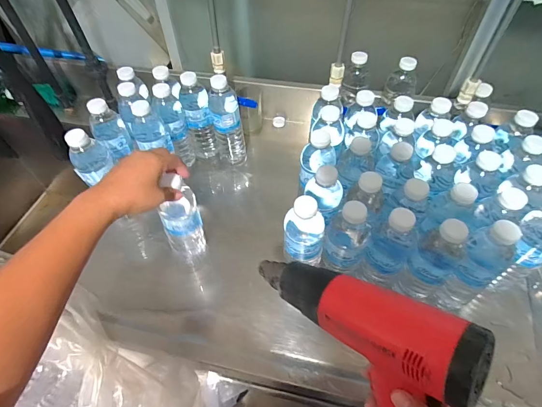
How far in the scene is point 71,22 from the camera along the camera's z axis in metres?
0.69

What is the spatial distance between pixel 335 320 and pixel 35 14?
46.51 inches

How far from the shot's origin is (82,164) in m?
0.57

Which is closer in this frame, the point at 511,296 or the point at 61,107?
the point at 511,296

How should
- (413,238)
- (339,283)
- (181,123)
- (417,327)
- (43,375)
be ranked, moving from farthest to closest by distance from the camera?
(43,375)
(181,123)
(413,238)
(339,283)
(417,327)

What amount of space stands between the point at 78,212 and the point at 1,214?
2.916ft

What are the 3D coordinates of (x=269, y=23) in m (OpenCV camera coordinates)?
(-0.004, -0.431, 0.788)

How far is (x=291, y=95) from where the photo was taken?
832 mm

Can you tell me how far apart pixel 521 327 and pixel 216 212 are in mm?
680

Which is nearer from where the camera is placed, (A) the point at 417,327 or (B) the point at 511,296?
(A) the point at 417,327

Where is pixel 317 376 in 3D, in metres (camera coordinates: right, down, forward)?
(0.067, 0.253, 0.481)

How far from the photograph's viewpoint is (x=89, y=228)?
13.66 inches

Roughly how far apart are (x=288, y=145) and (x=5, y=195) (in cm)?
88.6

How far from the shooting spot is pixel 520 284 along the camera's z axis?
563mm

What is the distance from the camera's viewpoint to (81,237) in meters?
0.34

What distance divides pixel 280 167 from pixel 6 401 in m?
0.72

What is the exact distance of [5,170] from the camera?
102.3 cm

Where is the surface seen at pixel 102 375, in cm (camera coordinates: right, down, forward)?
(-25.3, 25.9, 49.5)

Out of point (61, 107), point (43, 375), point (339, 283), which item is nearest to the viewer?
point (339, 283)

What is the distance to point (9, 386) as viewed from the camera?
0.862ft

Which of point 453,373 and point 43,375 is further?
point 43,375

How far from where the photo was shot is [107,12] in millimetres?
823

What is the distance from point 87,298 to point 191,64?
2.134 feet
